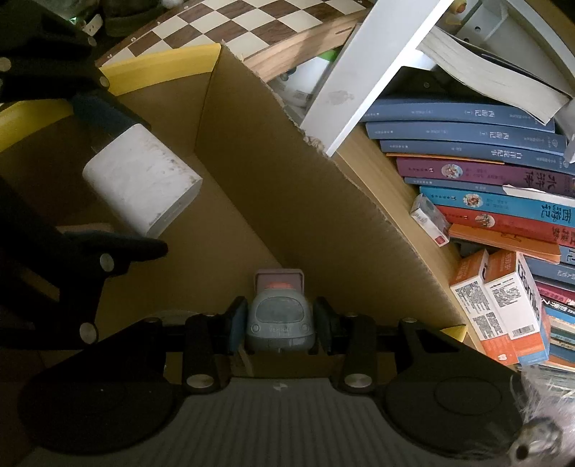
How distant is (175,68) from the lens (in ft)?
0.448

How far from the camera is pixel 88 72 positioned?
8.0cm

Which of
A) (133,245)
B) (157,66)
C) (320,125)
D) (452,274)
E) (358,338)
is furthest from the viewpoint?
(452,274)

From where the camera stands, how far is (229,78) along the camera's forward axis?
0.502 ft

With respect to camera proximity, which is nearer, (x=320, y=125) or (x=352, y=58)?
(x=352, y=58)

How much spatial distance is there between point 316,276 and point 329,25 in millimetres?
231

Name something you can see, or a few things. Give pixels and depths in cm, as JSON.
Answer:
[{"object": "small grey toy car", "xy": [279, 320], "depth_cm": 11.9}, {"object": "cardboard box", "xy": [288, 201], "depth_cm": 17.3}]

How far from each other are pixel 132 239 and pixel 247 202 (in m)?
0.120

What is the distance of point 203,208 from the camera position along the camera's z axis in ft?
0.724

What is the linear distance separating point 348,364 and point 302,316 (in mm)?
58

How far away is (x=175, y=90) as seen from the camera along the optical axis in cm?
15.4

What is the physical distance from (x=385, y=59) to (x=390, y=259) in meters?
0.143

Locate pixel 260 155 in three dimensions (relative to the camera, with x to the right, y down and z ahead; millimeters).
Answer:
(-13, -55, 170)

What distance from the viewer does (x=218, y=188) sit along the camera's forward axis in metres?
0.232

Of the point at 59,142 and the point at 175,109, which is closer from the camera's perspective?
the point at 59,142

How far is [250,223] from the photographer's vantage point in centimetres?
22.6

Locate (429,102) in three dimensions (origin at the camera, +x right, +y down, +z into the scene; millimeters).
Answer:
(154, -141, 217)

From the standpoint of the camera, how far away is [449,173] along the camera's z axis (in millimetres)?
235
